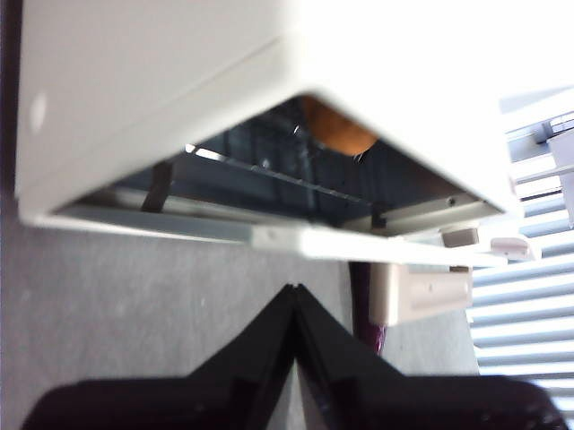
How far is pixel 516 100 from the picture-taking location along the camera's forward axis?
1171 millimetres

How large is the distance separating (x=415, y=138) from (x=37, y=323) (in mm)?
217

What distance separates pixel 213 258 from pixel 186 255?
28 mm

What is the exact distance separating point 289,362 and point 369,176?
0.305m

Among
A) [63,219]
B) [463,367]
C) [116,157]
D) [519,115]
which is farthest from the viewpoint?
[519,115]

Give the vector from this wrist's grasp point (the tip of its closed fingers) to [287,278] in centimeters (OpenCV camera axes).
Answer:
(-0.7, 3.3, 28.1)

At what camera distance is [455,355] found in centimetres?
75.6

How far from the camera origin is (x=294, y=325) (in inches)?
4.34

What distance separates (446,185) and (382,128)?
0.735ft

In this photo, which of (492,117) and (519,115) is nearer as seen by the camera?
(492,117)

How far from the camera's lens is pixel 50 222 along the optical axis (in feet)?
0.689

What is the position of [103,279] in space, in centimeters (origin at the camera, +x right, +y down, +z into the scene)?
(-12.0, 4.0, 25.8)

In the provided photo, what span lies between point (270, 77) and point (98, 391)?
0.084m

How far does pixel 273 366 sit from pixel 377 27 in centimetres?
12.1

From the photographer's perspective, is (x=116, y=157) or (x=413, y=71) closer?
(x=116, y=157)

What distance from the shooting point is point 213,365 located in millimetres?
83

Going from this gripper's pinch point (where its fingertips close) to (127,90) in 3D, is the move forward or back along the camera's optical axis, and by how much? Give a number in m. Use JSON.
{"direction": "forward", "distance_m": 0.020}

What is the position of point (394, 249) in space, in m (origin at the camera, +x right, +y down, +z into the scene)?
(0.048, 0.016, 0.194)

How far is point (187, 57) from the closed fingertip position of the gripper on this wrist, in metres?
0.084

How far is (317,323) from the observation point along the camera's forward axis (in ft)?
0.331

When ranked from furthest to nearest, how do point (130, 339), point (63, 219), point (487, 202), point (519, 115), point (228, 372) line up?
point (519, 115), point (487, 202), point (130, 339), point (63, 219), point (228, 372)

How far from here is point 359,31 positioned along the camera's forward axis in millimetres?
133

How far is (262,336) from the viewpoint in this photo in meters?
0.095

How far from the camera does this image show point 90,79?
0.527 ft

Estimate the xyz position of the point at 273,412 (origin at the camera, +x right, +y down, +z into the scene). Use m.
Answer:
(-0.004, 0.043, 0.090)

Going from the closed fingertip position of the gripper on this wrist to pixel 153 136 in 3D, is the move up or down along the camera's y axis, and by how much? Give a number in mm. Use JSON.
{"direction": "up", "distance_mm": 56}

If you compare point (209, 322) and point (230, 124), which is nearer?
point (230, 124)
